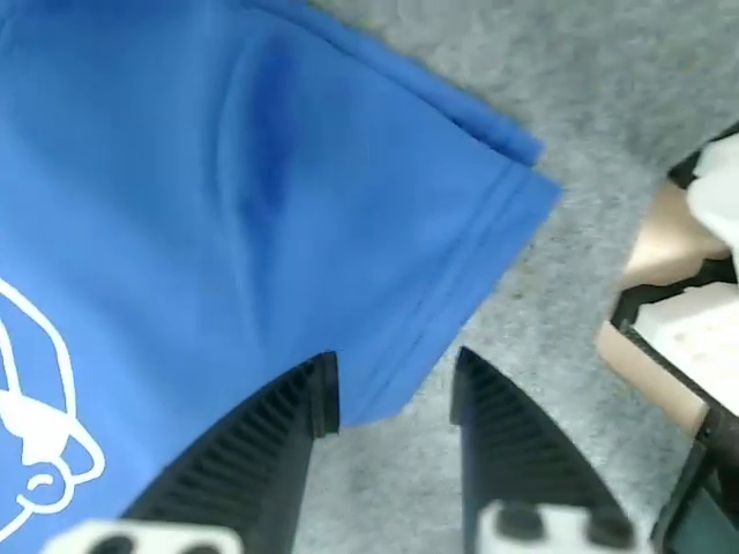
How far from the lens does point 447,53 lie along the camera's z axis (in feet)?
0.52

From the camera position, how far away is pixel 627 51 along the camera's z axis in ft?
0.52

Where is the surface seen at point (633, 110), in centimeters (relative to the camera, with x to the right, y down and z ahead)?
(8.3, -5.2, 16.3)

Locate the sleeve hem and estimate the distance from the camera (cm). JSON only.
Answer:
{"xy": [462, 290], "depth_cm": 18.6}

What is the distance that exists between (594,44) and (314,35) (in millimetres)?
83

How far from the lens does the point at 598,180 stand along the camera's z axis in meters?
0.17

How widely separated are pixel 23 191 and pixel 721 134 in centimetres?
22.6

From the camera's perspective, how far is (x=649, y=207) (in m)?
0.17

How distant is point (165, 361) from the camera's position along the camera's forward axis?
19.7 cm

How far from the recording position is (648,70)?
0.522ft

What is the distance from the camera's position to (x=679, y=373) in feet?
0.65

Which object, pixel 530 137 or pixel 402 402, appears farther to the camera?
pixel 402 402

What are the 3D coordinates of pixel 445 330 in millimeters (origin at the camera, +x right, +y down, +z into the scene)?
(29, 19, 193)

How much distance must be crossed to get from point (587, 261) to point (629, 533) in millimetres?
122

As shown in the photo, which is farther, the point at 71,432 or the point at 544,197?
the point at 71,432

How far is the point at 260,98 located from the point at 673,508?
23.1 centimetres

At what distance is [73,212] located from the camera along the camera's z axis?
0.18m

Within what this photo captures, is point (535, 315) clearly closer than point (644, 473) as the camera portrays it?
Yes
